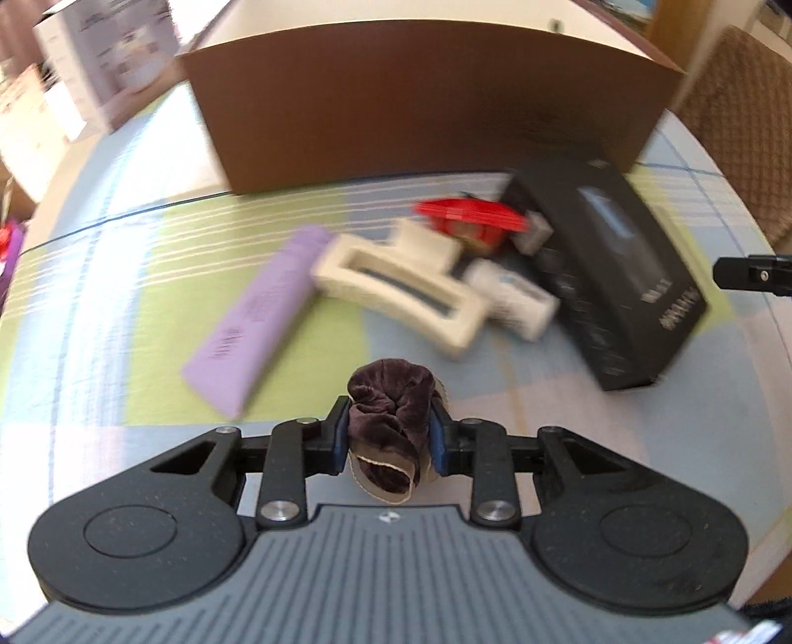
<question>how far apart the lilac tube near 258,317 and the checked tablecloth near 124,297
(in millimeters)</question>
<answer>121 mm.</answer>
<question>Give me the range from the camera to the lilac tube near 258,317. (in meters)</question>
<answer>0.181 m.</answer>
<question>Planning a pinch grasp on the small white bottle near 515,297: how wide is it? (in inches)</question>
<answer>1.1 in.</answer>
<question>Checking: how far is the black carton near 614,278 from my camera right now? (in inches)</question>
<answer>6.1 in.</answer>
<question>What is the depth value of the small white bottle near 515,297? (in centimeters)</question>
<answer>18.0 cm.</answer>
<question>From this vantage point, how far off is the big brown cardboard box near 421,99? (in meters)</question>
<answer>0.194 m.</answer>
